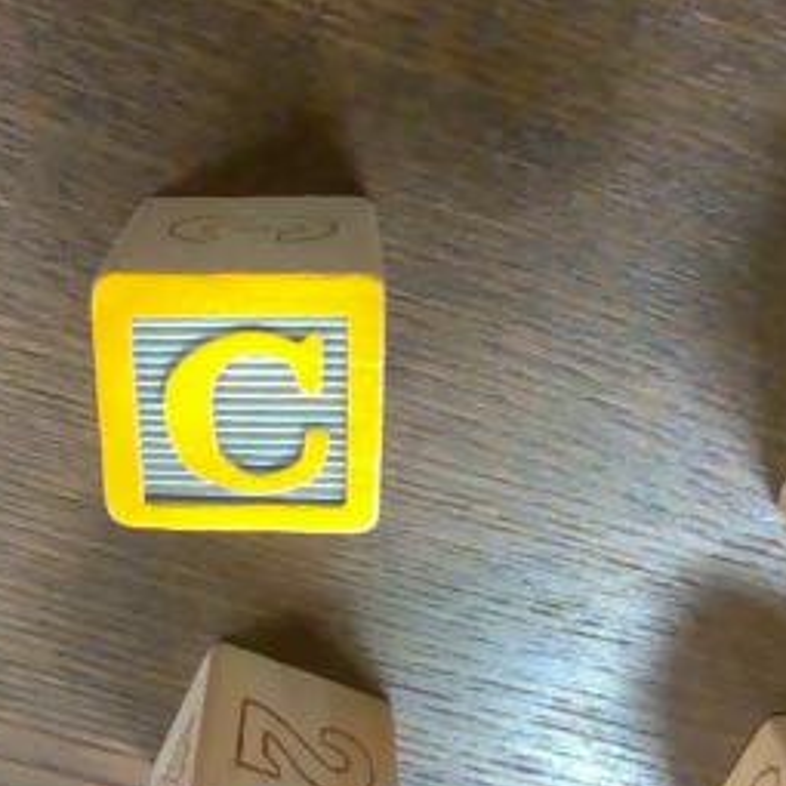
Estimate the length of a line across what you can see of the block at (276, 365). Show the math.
Real size ≈ 2.9 cm
Edge pixels: (97, 365), (380, 365)
Size in pixels = 380 − 97 = 283 px
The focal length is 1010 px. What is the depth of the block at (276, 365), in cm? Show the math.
Depth = focal length × real size / size in pixels = 1010 × 2.9 / 283 = 10.3 cm
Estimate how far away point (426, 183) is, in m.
0.124
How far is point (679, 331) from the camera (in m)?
0.128
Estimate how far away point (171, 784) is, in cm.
13.6
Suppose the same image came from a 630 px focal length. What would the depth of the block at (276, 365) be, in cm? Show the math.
Depth = focal length × real size / size in pixels = 630 × 2.9 / 283 = 6.5 cm
